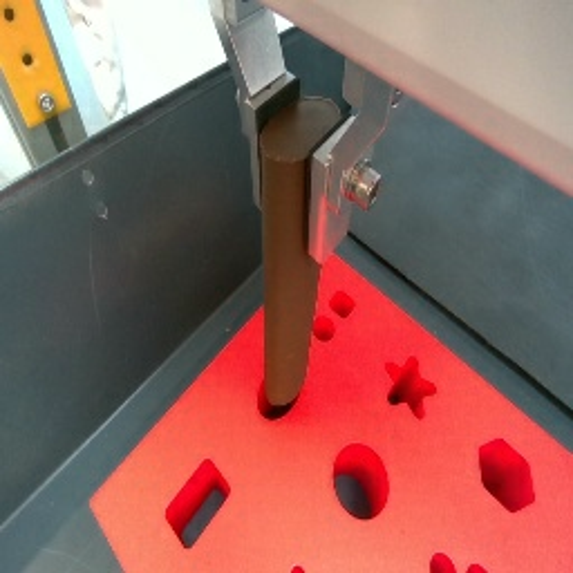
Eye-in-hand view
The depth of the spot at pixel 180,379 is 12.0 inches.
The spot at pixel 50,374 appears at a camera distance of 9.6 inches.
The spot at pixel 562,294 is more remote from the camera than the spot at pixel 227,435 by 2.5 inches.
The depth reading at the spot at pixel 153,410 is 11.4 inches.
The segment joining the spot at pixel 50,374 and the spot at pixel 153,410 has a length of 3.1 inches.
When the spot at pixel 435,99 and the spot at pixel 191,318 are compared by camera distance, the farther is the spot at pixel 191,318.
